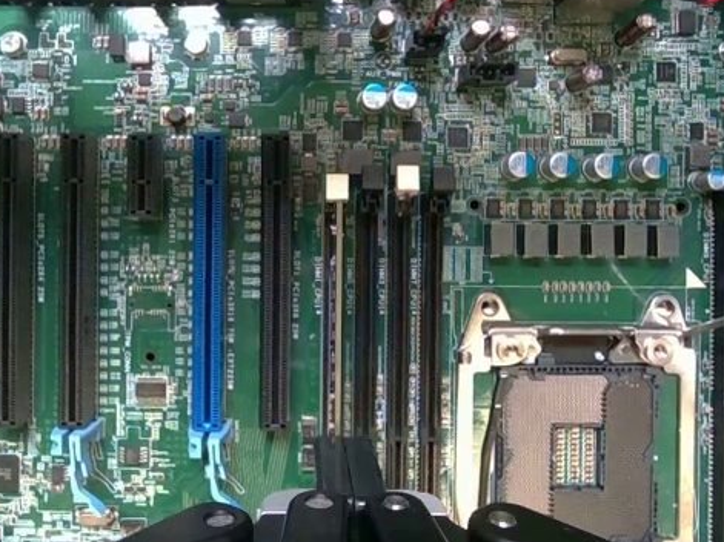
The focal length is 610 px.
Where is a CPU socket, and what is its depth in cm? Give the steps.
Location: (583, 429)
Endpoints: (456, 430), (696, 432)
Size in pixels = sqrt((696 - 456)^2 + (432 - 430)^2) = 240 px
True size ≈ 7.7 cm
Depth = focal length * true size / size in pixels = 610 * 7.7 / 240 = 19.6 cm
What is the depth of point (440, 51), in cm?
18.5
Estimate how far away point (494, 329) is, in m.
0.189
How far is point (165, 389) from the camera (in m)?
0.192
